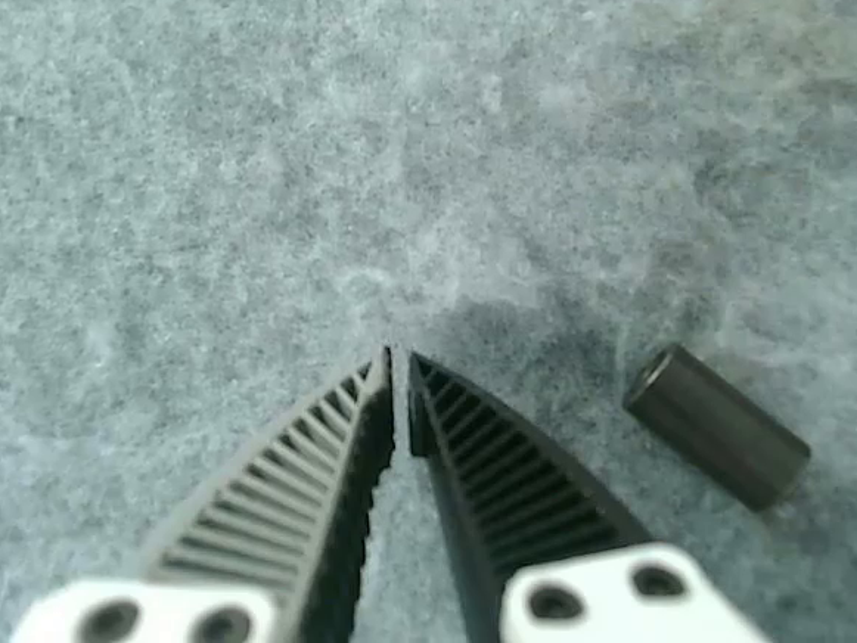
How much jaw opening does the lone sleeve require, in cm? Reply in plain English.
1.6 cm or so.
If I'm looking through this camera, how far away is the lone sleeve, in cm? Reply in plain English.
Around 12.7 cm.
